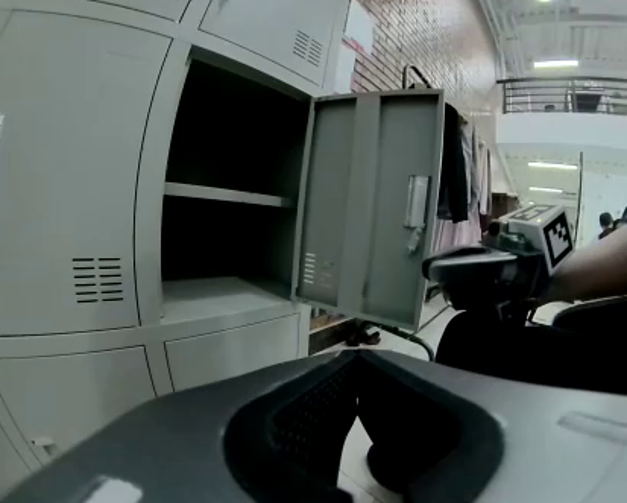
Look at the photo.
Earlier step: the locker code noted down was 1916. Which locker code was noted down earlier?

The code was 1916.

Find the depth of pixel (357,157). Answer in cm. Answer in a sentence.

It's 40.0 centimetres away.

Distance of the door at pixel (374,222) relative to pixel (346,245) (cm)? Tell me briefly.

Best guess: 6.8 centimetres.

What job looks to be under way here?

It looks like a locker is being opened or closed, or something is being put in or taken out of it.

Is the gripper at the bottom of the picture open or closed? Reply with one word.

Closed

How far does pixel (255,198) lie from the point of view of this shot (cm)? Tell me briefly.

Roughly 42.6 centimetres from the viewpoint.

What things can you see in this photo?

Grey metal lockers, hanging clothes, a brick wall, an upper-level railing, ceiling lights, a person's arm and a device with a black-and-white marker are in view.

